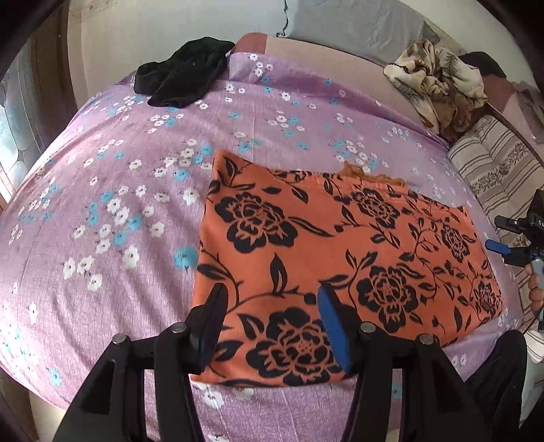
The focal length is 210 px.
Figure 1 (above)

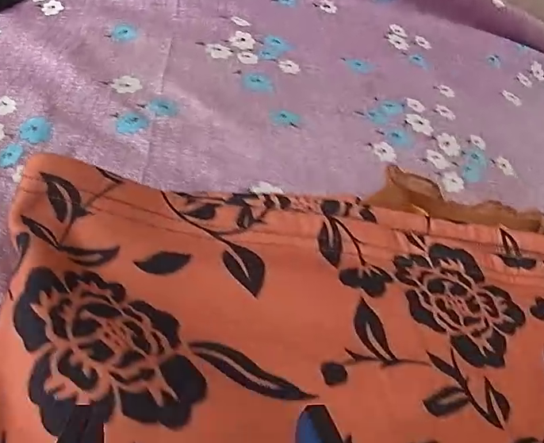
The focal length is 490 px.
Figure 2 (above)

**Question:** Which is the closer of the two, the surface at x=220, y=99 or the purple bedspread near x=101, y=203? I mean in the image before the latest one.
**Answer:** The purple bedspread near x=101, y=203

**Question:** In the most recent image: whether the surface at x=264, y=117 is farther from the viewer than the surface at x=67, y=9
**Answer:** No

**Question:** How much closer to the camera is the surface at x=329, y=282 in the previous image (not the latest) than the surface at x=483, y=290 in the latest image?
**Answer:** 6.6 cm

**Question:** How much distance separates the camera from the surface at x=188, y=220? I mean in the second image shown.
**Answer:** 22.6 cm

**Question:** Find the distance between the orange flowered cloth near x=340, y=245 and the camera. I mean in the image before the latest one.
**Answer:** 20.6 cm

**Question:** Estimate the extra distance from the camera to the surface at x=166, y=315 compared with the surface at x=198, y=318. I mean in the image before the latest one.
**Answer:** 7.4 cm

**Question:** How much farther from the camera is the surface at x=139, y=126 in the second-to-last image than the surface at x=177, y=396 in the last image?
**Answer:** 18.0 cm

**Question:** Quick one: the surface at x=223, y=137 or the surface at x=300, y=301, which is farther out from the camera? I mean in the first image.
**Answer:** The surface at x=223, y=137

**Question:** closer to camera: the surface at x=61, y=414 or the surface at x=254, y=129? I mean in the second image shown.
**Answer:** The surface at x=61, y=414

